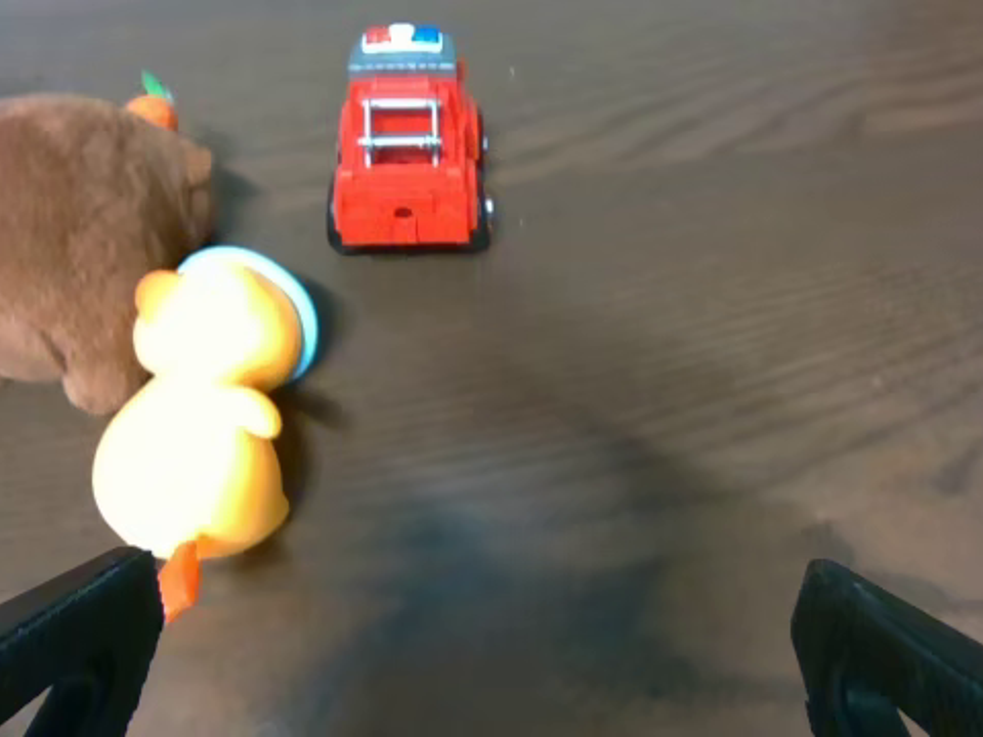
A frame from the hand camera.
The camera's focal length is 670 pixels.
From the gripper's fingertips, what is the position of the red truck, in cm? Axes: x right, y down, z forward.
(-2.2, -9.6, 14.6)
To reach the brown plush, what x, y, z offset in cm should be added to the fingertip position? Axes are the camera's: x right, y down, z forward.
(-12.6, -8.6, 10.6)
